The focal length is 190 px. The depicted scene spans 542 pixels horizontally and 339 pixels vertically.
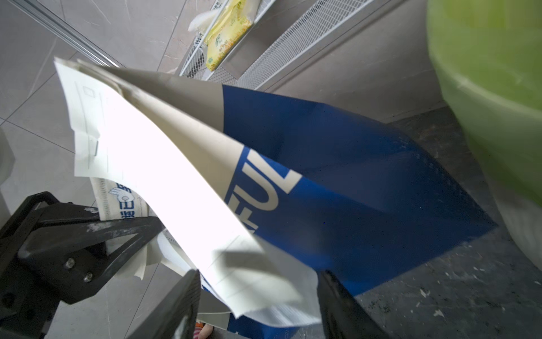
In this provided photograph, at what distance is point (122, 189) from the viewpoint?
0.136 m

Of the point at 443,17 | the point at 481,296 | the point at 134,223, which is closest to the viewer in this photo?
the point at 443,17

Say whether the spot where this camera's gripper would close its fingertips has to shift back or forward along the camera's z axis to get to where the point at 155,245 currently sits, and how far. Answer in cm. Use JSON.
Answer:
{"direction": "forward", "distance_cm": 8.3}

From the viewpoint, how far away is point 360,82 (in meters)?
0.425

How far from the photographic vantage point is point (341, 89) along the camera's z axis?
0.455 meters

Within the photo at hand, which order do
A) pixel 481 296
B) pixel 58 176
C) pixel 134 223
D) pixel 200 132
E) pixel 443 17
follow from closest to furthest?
pixel 200 132 → pixel 443 17 → pixel 134 223 → pixel 481 296 → pixel 58 176

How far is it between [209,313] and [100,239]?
0.622 feet

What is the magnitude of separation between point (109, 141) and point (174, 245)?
0.324 ft

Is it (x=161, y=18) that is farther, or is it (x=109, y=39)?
(x=109, y=39)

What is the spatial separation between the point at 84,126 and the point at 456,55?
0.202m

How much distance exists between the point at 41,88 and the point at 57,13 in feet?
0.654

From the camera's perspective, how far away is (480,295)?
0.798ft

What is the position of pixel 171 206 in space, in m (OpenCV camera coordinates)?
(-0.052, 0.019, 0.109)

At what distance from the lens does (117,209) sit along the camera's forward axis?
0.146 metres

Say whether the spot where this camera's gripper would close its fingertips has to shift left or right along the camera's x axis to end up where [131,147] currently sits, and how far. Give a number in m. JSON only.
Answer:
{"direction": "left", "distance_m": 0.071}

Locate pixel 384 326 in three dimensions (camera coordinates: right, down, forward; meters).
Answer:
(0.192, 0.227, 0.295)

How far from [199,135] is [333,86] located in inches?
17.72

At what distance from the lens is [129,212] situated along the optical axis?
5.94 inches

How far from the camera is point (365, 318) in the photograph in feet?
0.209

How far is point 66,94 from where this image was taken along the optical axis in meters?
0.091

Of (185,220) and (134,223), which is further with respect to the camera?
(134,223)

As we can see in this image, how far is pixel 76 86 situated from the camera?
0.289 feet

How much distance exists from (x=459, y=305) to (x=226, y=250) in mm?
344

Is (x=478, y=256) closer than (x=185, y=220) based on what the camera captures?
No

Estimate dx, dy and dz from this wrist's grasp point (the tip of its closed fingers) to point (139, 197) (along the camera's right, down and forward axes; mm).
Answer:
(-93, -31, 49)

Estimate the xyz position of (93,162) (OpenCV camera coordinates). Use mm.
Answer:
(-101, -4, 114)

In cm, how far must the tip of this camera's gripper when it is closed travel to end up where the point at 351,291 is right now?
7.2
